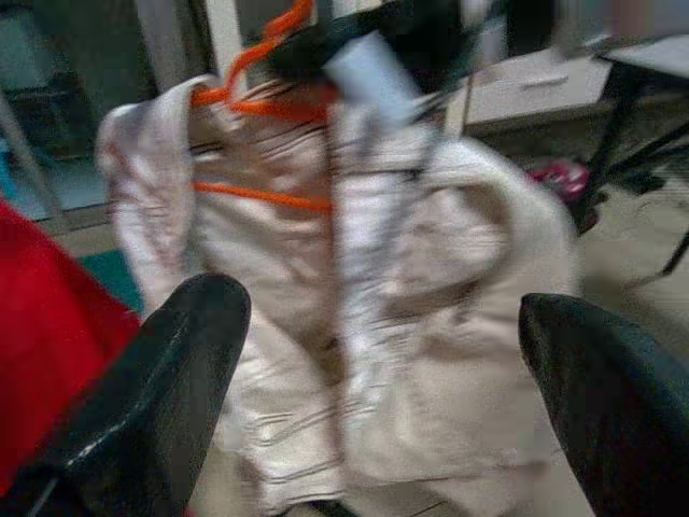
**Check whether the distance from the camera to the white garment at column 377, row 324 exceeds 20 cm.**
Yes

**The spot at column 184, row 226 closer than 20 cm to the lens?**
No

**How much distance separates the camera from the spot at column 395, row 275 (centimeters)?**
29.4 cm, roughly.

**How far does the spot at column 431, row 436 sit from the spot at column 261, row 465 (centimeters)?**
Just about 14.2 cm.

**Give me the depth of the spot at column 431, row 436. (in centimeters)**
It's roughly 32.4 cm from the lens.

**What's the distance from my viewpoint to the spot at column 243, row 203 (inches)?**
Around 12.7 in.

